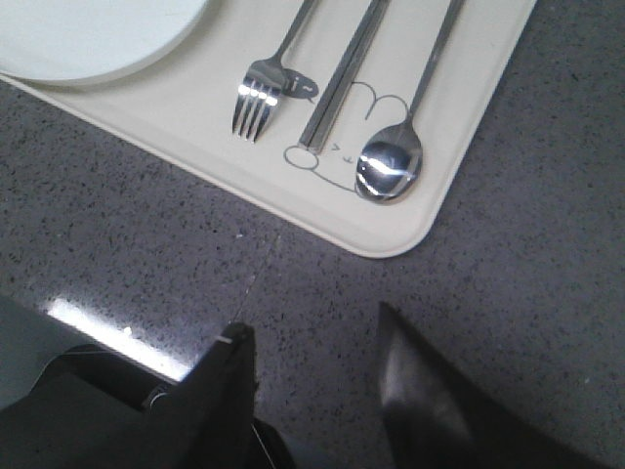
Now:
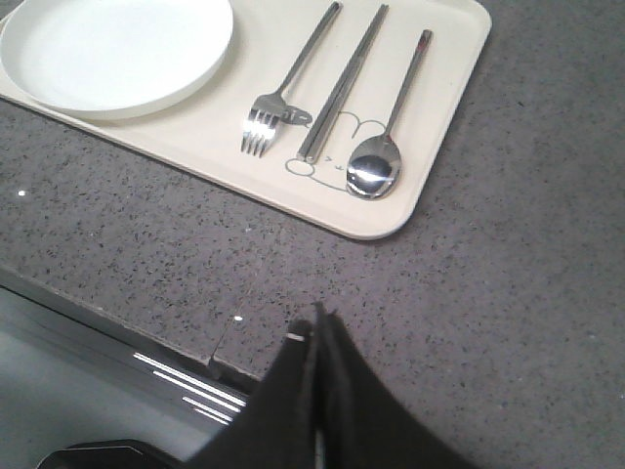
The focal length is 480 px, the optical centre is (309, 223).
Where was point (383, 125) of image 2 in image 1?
[405, 104]
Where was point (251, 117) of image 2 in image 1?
[245, 88]
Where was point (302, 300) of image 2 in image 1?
[298, 325]
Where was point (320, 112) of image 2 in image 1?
[328, 85]
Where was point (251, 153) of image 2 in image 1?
[244, 136]
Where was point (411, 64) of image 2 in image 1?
[445, 16]
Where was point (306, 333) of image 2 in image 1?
on the gripper
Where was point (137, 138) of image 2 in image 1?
[105, 110]
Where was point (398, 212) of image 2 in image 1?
[414, 224]
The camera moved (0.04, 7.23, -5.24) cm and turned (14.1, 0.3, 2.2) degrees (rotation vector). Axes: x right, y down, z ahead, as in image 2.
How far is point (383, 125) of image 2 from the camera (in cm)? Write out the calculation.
Same point in image 1: (405, 104)
Lens distortion: small
Corrected for the turn = (405, 104) rotated by (-14.1, -0.3, -2.2) degrees = (397, 221)
Shift in y = 221 - 125 = 96 px
Pixels from centre = 221 - 223 = -2 px
Depth = (focal length × move down - pixels from centre × move ahead) / shift = (480 × 7.23 - (-2) × (-5.24)) / 96 = (3470.4 - 10.48) / 96 = 3459.92 / 96 = 36.0 cm
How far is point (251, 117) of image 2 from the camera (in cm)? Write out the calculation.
Same point in image 1: (245, 88)
Lens distortion: small
Corrected for the turn = (245, 88) rotated by (-14.1, -0.3, -2.2) degrees = (242, 212)
Shift in y = 212 - 117 = 95 px
Pixels from centre = 212 - 223 = -11 px
Depth = (focal length × move down - pixels from centre × move ahead) / shift = (480 × 7.23 - (-11) × (-5.24)) / 95 = (3470.4 - 57.64) / 95 = 3412.76 / 95 = 35.9 cm
